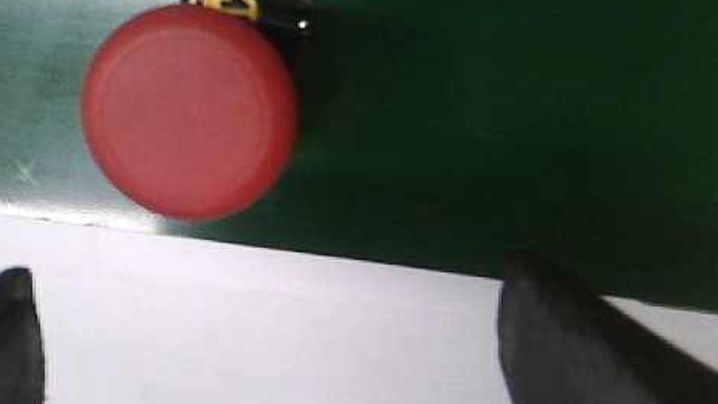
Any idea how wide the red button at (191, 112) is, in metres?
Just about 0.038 metres.
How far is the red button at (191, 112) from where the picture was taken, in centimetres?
Somewhere near 13.2 centimetres.
